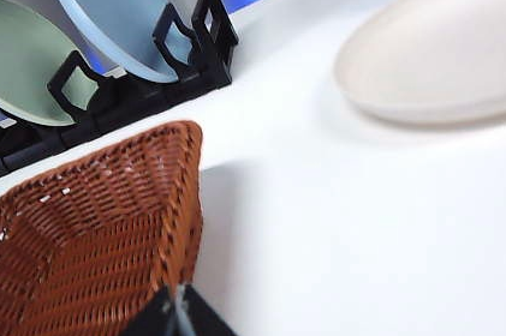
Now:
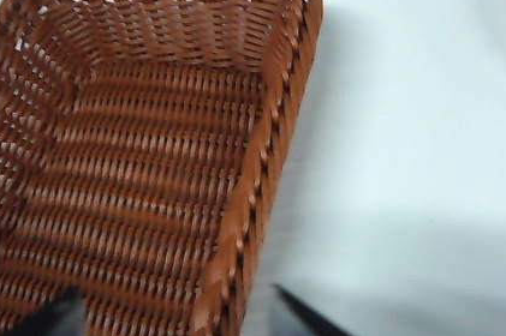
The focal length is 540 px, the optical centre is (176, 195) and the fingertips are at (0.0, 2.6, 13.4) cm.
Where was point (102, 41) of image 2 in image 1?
[66, 226]
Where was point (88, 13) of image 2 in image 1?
[52, 207]
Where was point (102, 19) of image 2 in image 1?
[63, 208]
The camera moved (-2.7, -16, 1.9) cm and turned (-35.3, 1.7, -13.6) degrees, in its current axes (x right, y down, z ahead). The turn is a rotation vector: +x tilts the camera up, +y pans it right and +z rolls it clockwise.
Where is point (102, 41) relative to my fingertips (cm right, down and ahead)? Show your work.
Match in image 1: (66, 226)
Lens distortion: small
Without the rotation = (66, 226) rotated by (35.3, -1.7, 13.6) degrees = (66, -178)
Disparity in y = -178 - 41 = -219 px
Pixels from centre = -178 - 195 = -373 px
Depth = (focal length * move down - pixels from centre * move ahead) / disparity = (540 * (-16) - (-373) * 1.9) / (-219) = (-8640 - (-708.7)) / (-219) = -7931.3 / (-219) = 36.2 cm
Right of the camera = (x - centre x) * depth / focal length = (102 - 176) * 36.2 / 540 = -5.0 cm
Down from the camera = (y - centre y) * depth / focal length = (41 - 195) * 36.2 / 540 = -10.3 cm
From the fingertips = (right, down, depth) - fingertips = (-5.0, -10.3, 36.2) - (0.0, 2.6, 13.4) = (-5.0, -12.9, 22.8) cm
Between the fingers? no
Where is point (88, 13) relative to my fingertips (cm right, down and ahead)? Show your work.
Match in image 1: (52, 207)
Lens distortion: small
Without the rotation = (52, 207) rotated by (35.3, -1.7, 13.6) degrees = (52, -211)
Disparity in y = -211 - 13 = -224 px
Pixels from centre = -211 - 195 = -406 px
Depth = (focal length * move down - pixels from centre * move ahead) / disparity = (540 * (-16) - (-406) * 1.9) / (-224) = (-8640 - (-771.4)) / (-224) = -7868.6 / (-224) = 35.1 cm
Right of the camera = (x - centre x) * depth / focal length = (88 - 176) * 35.1 / 540 = -5.7 cm
Down from the camera = (y - centre y) * depth / focal length = (13 - 195) * 35.1 / 540 = -11.8 cm
From the fingertips = (right, down, depth) - fingertips = (-5.7, -11.8, 35.1) - (0.0, 2.6, 13.4) = (-5.7, -14.4, 21.7) cm
Between the fingers? no
